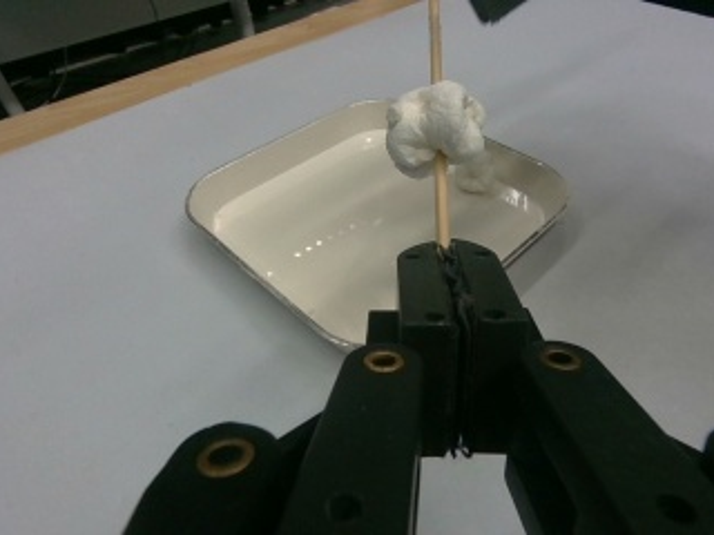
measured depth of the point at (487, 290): 8.5 centimetres
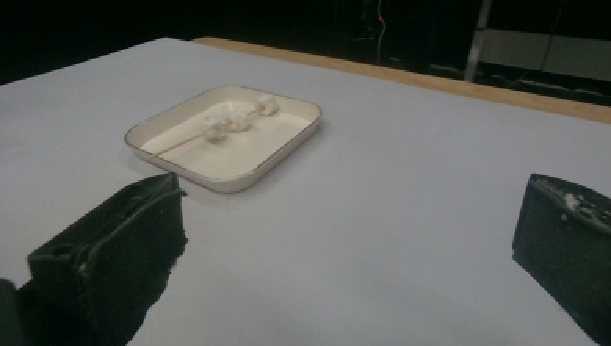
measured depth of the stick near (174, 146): 32.8 centimetres
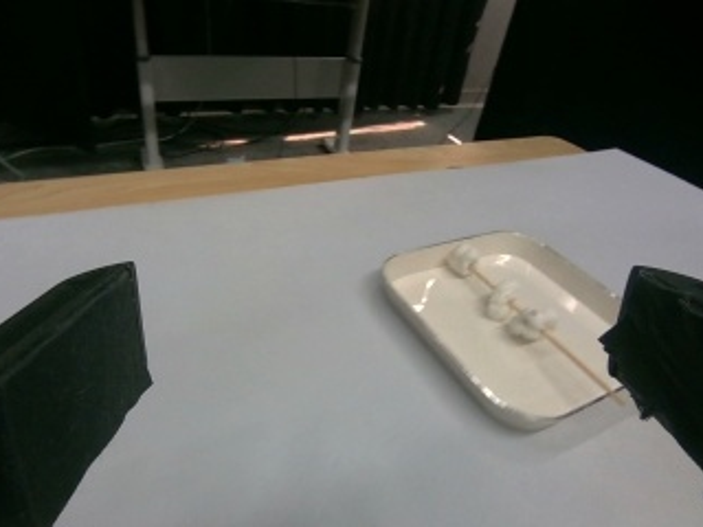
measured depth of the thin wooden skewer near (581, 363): 29.3 centimetres
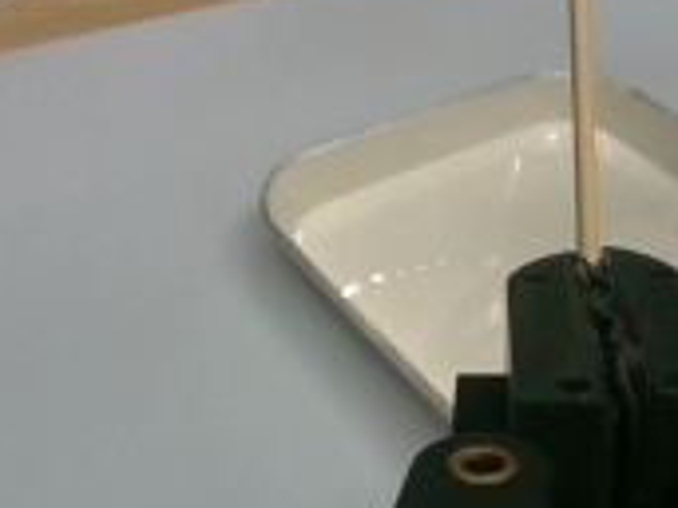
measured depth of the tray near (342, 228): 27.5 centimetres
